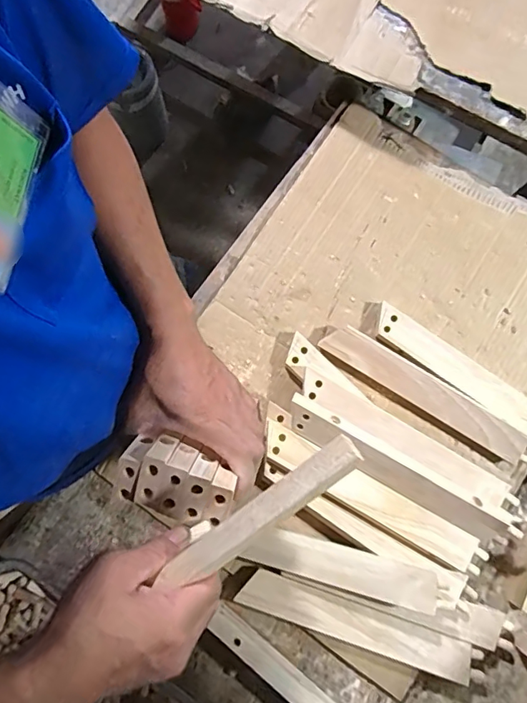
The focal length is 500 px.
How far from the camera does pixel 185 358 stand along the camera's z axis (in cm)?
45.9

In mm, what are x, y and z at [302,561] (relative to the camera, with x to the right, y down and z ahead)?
(44, 249, 636)

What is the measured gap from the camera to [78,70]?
34.6 centimetres

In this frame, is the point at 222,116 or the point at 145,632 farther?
the point at 222,116

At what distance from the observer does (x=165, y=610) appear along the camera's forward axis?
35.1 cm

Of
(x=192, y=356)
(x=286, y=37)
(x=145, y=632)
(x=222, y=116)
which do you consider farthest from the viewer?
(x=222, y=116)

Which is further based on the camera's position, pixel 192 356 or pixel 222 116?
pixel 222 116

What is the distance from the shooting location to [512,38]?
2.185ft

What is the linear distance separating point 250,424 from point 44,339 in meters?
0.219

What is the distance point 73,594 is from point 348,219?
57.3cm

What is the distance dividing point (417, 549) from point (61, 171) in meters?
0.599

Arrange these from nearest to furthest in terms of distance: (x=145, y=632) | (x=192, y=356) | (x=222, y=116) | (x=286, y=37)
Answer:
(x=145, y=632), (x=192, y=356), (x=286, y=37), (x=222, y=116)

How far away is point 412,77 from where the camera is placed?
2.122 feet

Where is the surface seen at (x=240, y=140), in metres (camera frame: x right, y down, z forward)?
(-0.076, -0.661, 1.477)

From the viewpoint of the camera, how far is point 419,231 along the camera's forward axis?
2.367ft

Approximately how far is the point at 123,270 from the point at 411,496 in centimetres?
45.0

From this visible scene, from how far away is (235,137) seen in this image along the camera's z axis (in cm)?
147.9

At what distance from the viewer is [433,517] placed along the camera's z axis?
0.653 meters

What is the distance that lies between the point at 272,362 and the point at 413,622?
0.359 m

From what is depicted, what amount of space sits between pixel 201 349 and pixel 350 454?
18.7 centimetres

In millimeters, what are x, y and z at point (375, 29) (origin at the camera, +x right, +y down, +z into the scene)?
(158, -458, 666)

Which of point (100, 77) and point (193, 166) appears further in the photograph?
point (193, 166)

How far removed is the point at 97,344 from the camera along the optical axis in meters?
0.384
